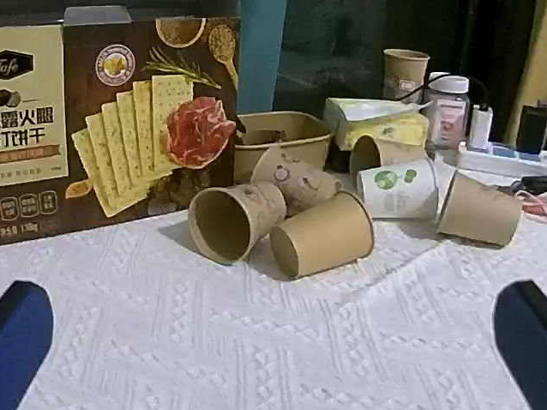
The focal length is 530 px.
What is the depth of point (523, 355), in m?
0.092
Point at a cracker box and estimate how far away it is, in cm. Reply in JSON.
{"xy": [79, 102], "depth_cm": 47.6}
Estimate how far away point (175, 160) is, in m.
0.557
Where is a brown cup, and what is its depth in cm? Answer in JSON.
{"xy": [331, 234], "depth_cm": 46.3}
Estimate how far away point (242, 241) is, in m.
0.503
